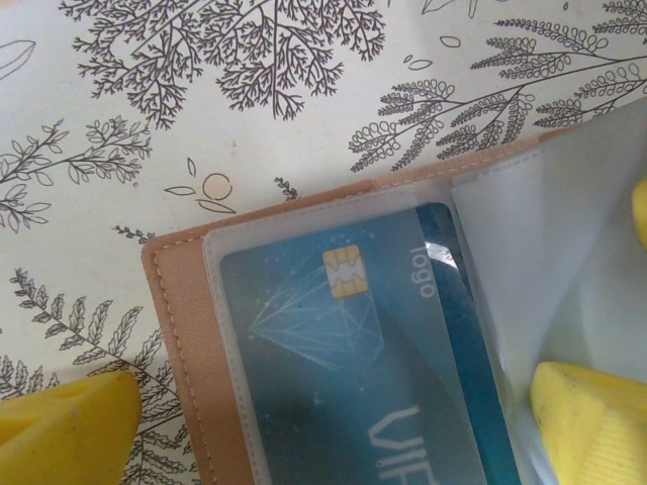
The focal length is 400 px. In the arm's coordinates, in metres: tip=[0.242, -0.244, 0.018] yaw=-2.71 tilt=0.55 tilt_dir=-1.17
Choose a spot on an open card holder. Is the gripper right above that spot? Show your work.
Open card holder: at (174, 334)
Going straight down, the gripper lands at: (334, 387)
Offset right in the picture ≈ -0.041 m
Offset up in the picture ≈ 0.012 m
Picture right, in the arm's axes = (cos(yaw), sin(yaw)) = (cos(-2.71), sin(-2.71)) = (-0.908, -0.418)
Picture up, in the arm's axes = (-sin(yaw), cos(yaw)) = (0.418, -0.908)
Move = offset right × picture right + offset up × picture up = -0.041 × (-0.908, -0.418) + 0.012 × (0.418, -0.908) = (0.042, 0.006) m
Goal = tip + move = (0.242, -0.244) + (0.042, 0.006) = (0.284, -0.238) m
Distance to move = √(0.042² + 0.006²) = 0.042 m
Lined up (within 0.02 m)? 0.042 ≥ 0.02, so no
